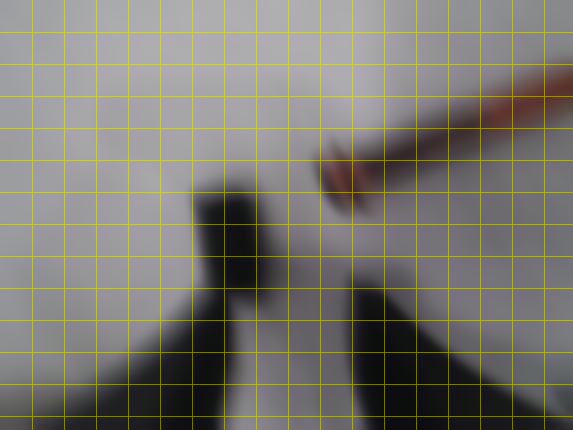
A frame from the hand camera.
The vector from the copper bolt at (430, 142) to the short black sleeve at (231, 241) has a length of 2.7 inches.
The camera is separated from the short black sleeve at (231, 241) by 5.6 inches.
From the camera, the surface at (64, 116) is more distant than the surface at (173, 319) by 1.1 inches.
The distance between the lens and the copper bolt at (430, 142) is 5.2 inches.
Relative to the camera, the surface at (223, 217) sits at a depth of 5.7 inches.
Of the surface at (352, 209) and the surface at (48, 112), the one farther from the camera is the surface at (48, 112).
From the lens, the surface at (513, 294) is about 5.0 inches away.
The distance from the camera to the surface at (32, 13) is 8.0 inches.
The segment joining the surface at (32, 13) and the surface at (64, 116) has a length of 2.2 inches.
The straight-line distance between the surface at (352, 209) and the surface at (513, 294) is 2.1 inches.
